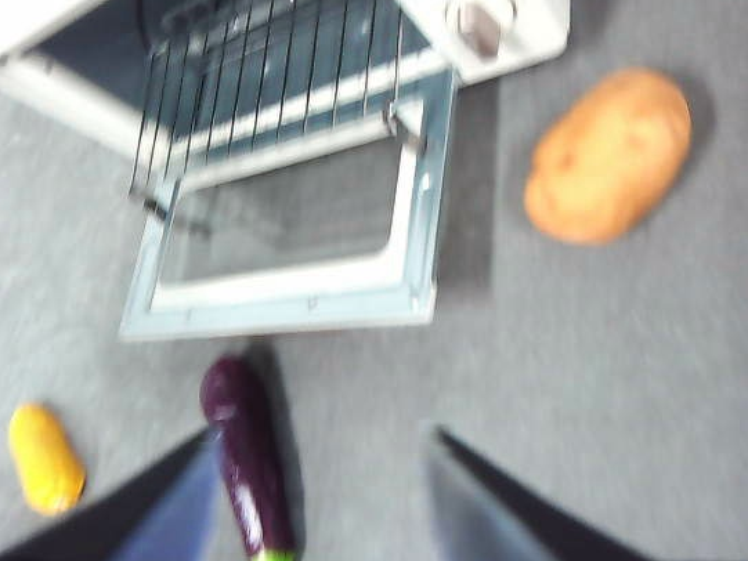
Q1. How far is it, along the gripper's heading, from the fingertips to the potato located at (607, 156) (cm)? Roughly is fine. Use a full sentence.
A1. The approach-axis offset between the TCP and the potato located at (607, 156) is 20 cm.

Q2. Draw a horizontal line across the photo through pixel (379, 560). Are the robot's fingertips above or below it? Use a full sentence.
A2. In the photo, the robot's fingertips are above pixel (379, 560).

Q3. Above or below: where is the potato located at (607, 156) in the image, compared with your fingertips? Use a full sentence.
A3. The potato located at (607, 156) appears above the fingertips in the image.

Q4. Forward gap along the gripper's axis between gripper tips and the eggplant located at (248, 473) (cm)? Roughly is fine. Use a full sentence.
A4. Ignoring sideways offset, the eggplant located at (248, 473) is ahead of the fingertips along the tool axis by 24 cm.

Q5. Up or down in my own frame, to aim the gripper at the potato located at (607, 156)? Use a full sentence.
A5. In the gripper's own frame, pointing straight at the potato located at (607, 156) requires the gripper to move up.

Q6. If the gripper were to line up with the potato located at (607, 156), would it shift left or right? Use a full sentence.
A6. Relative to the end effector, the potato located at (607, 156) falls on the right.

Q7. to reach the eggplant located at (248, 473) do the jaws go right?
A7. No.

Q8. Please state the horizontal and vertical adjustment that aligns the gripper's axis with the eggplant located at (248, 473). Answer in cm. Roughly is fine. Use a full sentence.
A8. To center the eggplant located at (248, 473) on the tool axis, the gripper moves 5 cm left and 18 cm down.

